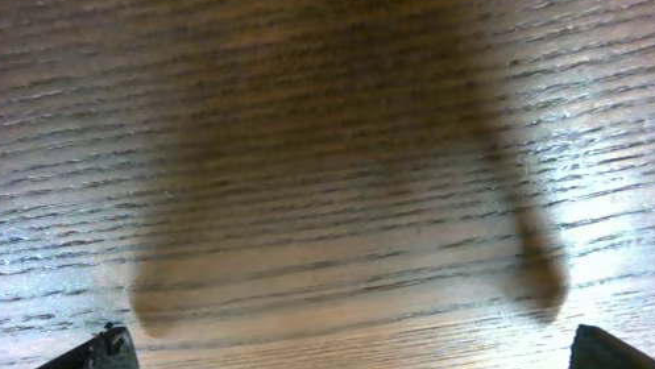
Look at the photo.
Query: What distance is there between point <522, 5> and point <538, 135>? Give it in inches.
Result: 0.9 inches
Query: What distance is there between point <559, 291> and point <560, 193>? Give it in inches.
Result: 1.1 inches
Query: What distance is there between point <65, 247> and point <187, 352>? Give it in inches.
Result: 1.5 inches
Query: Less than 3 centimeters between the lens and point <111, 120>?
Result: no
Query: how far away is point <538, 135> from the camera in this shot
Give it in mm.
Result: 75 millimeters
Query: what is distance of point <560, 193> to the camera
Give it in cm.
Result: 8.1 centimeters
